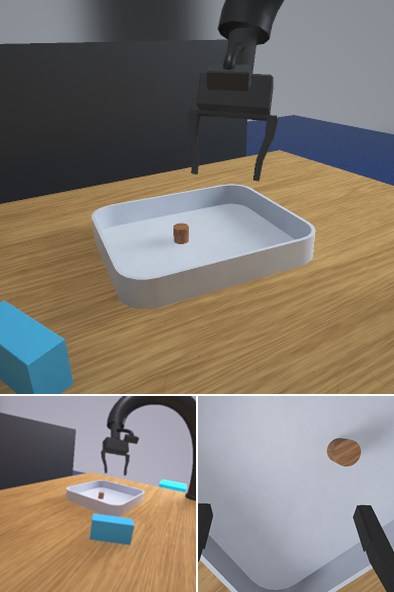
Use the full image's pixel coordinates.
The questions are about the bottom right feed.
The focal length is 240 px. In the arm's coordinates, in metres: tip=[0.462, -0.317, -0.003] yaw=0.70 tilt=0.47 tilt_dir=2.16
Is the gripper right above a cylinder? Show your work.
Cylinder: pixel (344, 451)
Spot straight below the gripper: (273, 474)
Gap right in the picture ≈ 0.059 m
Gap up in the picture ≈ 0.025 m
Picture right, in the arm's axes = (cos(yaw), sin(yaw)) = (cos(0.70), sin(0.70)) = (0.765, 0.644)
Picture up, in the arm's axes = (-sin(yaw), cos(yaw)) = (-0.644, 0.765)
Move = gap right × picture right + gap up × picture up = 0.059 × (0.765, 0.644) + 0.025 × (-0.644, 0.765) = (0.029, 0.057) m
New position = tip + move = (0.462, -0.317) + (0.029, 0.057) = (0.491, -0.260) m
Length of the move = √(0.029² + 0.057²) = 0.064 m
Lined up (within 0.02 m)? 0.064 ≥ 0.02, so no
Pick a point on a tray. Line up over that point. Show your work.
Tray: pixel (285, 469)
Spot straight below the gripper: (273, 474)
Gap right in the picture ≈ 0.012 m
Gap up in the picture ≈ 0.006 m
Picture right, in the arm's axes = (cos(yaw), sin(yaw)) = (cos(0.70), sin(0.70)) = (0.765, 0.644)
Picture up, in the arm's axes = (-sin(yaw), cos(yaw)) = (-0.644, 0.765)
Move = gap right × picture right + gap up × picture up = 0.012 × (0.765, 0.644) + 0.006 × (-0.644, 0.765) = (0.005, 0.012) m
New position = tip + move = (0.462, -0.317) + (0.005, 0.012) = (0.467, -0.305) m
Length of the move = √(0.005² + 0.012²) = 0.013 m
Lined up already (within 0.02 m)? 0.013 < 0.02, so yes
